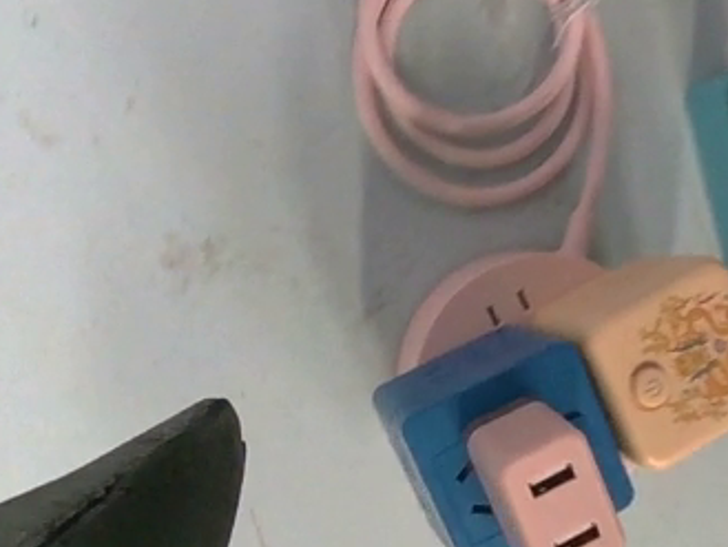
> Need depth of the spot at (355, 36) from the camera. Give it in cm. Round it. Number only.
36
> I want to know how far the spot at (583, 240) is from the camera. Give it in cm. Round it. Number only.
36
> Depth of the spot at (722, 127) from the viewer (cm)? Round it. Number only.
36
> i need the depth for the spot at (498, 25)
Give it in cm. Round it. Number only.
37
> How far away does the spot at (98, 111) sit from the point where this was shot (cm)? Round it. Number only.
35
